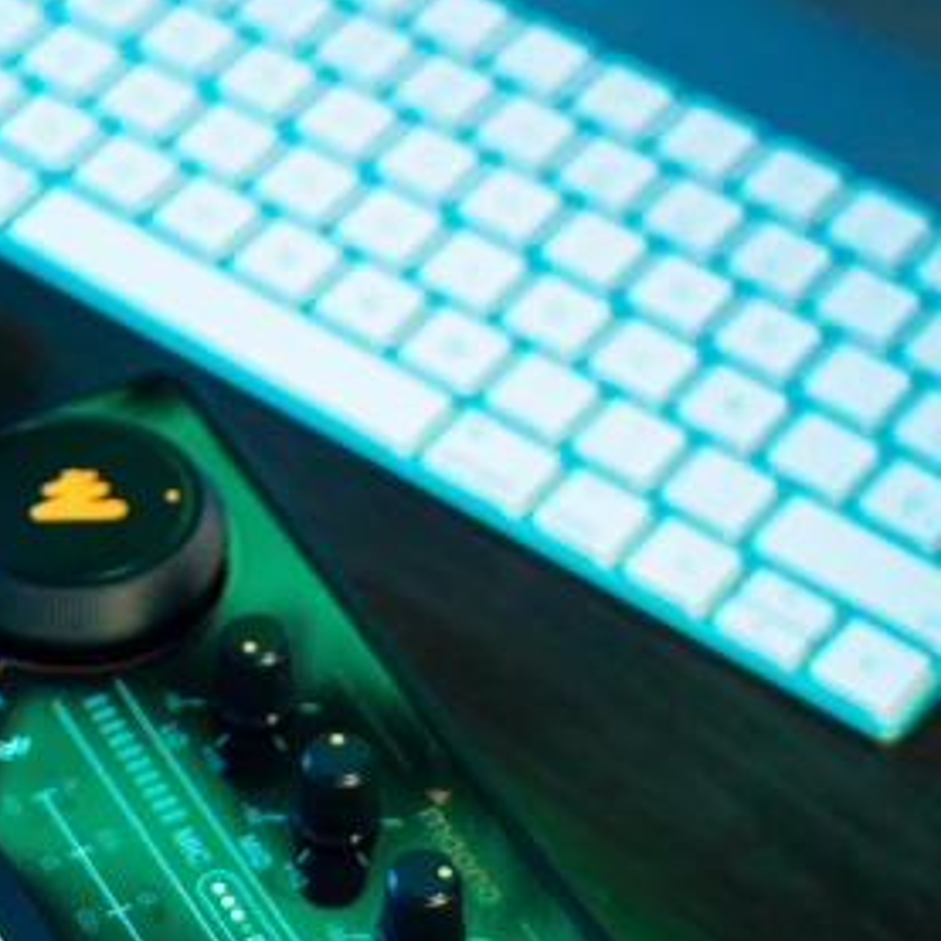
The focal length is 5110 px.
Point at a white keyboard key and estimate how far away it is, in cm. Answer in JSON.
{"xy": [232, 324], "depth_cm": 82.9}
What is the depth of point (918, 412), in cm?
81.2
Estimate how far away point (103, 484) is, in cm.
77.0
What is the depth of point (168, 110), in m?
0.862
